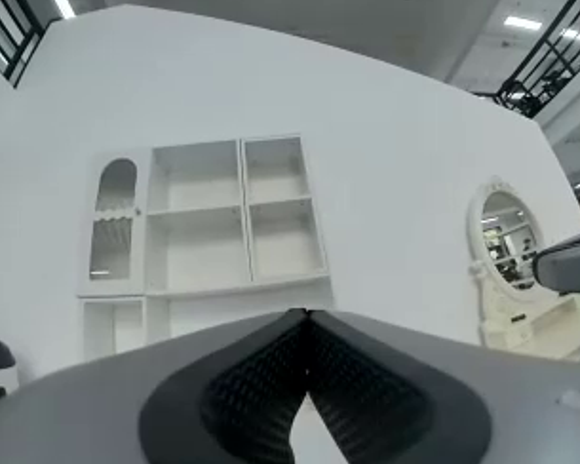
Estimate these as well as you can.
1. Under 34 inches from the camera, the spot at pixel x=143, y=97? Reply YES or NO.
NO.
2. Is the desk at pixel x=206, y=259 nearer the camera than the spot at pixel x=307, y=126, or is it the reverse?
The desk at pixel x=206, y=259, I think.
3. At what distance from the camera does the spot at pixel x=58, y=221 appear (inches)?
About 50.2 inches.
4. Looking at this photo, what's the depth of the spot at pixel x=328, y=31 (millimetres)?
4159 millimetres, roughly.
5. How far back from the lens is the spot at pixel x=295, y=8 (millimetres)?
Maybe 3710 millimetres.
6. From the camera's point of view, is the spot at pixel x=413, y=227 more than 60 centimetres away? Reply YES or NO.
YES.
